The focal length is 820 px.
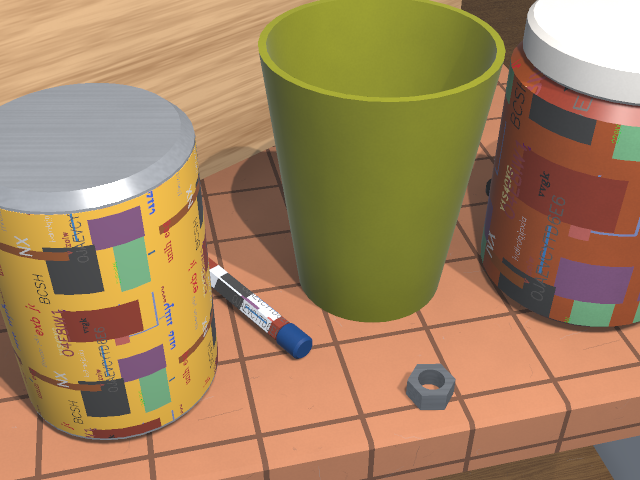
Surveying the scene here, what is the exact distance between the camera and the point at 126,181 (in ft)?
0.778

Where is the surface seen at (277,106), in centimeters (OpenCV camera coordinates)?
(-1.5, -4.8, 29.4)

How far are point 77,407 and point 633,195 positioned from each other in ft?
0.695

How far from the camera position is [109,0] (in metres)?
0.346

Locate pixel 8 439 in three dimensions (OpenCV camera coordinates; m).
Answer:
(-0.114, 0.073, 0.299)

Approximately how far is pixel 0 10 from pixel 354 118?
0.491 ft

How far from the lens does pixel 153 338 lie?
0.272m

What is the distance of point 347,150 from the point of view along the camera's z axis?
28.3cm

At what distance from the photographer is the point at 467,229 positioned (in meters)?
0.399

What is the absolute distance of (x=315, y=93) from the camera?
273 mm

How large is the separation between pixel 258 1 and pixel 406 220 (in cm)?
15.8

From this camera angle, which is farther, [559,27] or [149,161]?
[559,27]

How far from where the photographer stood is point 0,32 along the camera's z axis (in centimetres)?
32.0

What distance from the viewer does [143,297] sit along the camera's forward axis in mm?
260

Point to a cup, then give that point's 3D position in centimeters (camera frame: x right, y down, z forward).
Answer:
(376, 152), at (1.9, -3.0, 28.2)

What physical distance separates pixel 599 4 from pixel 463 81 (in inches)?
2.29

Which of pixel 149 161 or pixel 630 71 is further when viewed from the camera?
pixel 630 71

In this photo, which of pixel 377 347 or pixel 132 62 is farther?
pixel 132 62
